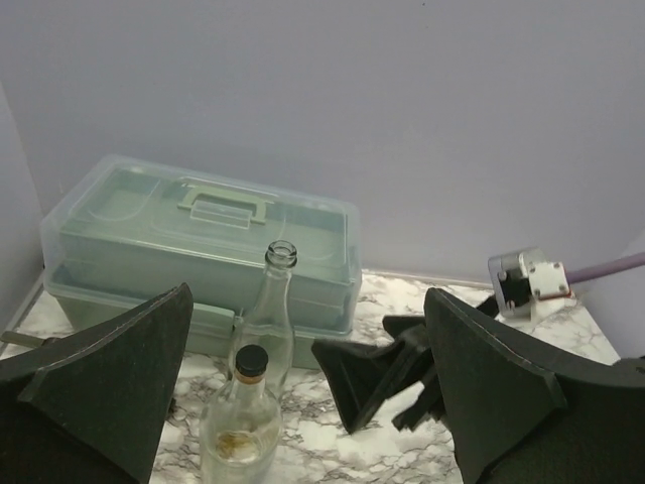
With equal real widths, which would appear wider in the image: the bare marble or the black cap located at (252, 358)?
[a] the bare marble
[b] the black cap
b
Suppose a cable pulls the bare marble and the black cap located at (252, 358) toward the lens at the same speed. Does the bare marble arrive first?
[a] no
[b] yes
a
